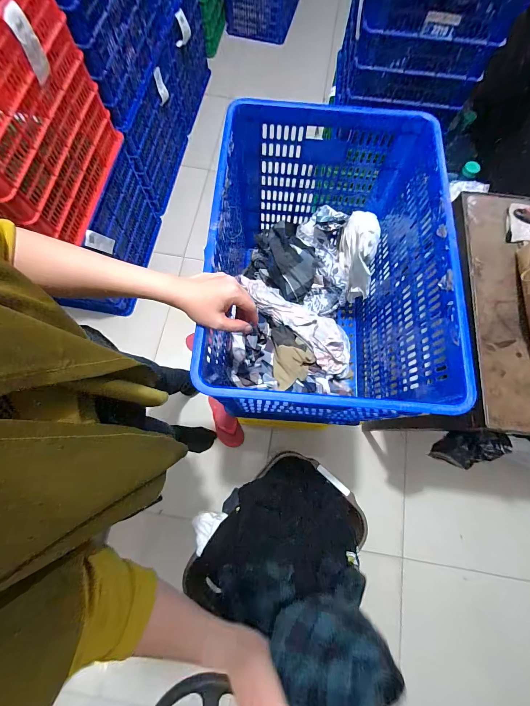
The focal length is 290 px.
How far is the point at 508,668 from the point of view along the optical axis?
1.222 m

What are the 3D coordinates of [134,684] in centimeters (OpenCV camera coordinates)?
(-48.8, 124.5, 107.7)

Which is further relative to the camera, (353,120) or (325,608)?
(353,120)

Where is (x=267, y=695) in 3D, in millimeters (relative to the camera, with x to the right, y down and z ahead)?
(3, 431, 361)

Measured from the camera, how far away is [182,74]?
1572mm

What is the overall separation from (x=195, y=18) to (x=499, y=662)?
3.702 m

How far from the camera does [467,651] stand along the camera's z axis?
1.326 meters

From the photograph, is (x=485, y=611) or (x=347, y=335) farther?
(x=485, y=611)

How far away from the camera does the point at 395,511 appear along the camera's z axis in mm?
1243

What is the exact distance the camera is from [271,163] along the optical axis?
2.321 ft

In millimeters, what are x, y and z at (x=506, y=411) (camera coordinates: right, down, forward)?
(490, 119, 581)

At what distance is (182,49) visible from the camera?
151.8cm

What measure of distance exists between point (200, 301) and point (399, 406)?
32.4 cm

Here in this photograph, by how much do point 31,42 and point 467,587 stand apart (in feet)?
8.879

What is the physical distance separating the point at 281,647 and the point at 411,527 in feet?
3.795

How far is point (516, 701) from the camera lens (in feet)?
3.725

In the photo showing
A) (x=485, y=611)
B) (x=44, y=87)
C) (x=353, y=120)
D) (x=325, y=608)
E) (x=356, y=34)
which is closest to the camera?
(x=325, y=608)

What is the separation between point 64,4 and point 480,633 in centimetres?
289.0

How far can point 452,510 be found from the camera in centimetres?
125.1

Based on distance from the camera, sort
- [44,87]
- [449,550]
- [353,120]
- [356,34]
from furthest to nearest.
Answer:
[449,550] → [356,34] → [44,87] → [353,120]

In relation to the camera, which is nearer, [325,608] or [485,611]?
[325,608]

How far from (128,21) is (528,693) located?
3.015m

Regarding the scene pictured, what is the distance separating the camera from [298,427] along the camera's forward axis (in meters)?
1.235
